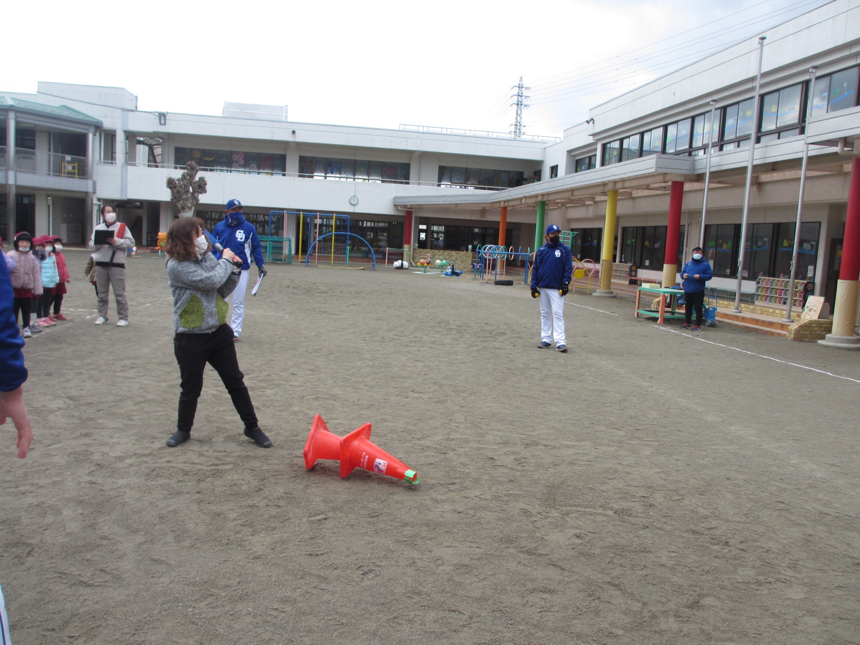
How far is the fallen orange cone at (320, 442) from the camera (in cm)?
443.0
